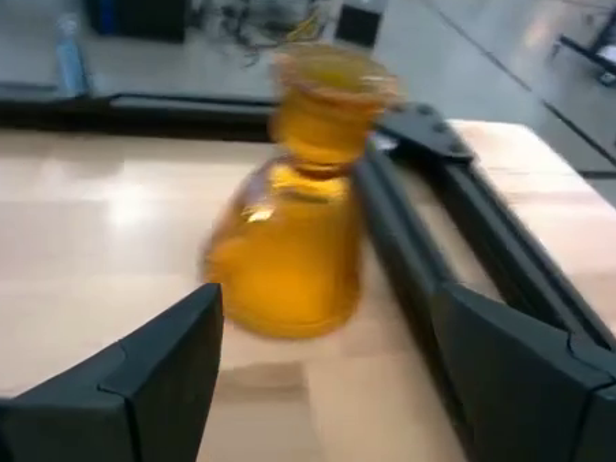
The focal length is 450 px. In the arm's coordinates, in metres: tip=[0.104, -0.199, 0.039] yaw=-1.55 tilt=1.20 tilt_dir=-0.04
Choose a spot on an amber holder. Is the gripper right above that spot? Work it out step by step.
Amber holder: at (297, 207)
Where the gripper would land: (302, 410)
Offset right in the picture ≈ -0.009 m
Offset up in the picture ≈ 0.049 m
Picture right, in the arm's axes = (cos(yaw), sin(yaw)) = (cos(-1.55), sin(-1.55)) = (0.021, -1.000)
Picture up, in the arm's axes = (-sin(yaw), cos(yaw)) = (1.000, 0.021)
Move = offset right · picture right + offset up · picture up = -0.009 · (0.021, -1.000) + 0.049 · (1.000, 0.021) = (0.049, 0.010) m
Goal = tip + move = (0.104, -0.199) + (0.049, 0.010) = (0.153, -0.189) m
Distance to move = √(0.049² + 0.010²) = 0.050 m
Lined up (within 0.02 m)? 0.050 ≥ 0.02, so no
